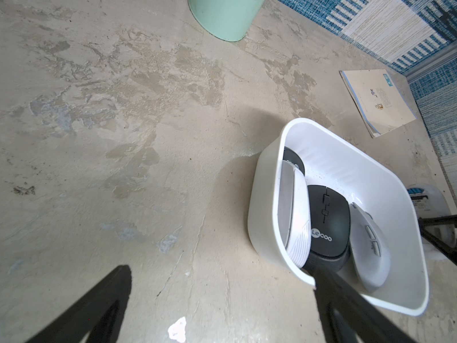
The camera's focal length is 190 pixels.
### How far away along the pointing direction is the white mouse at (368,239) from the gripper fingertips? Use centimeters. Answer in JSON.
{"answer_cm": 11.6}

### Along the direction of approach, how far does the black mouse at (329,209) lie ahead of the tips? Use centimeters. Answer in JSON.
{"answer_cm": 11.2}

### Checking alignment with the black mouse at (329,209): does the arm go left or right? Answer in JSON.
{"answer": "right"}

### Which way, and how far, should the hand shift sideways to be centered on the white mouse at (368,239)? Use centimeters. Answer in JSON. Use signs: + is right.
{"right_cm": 18.3}

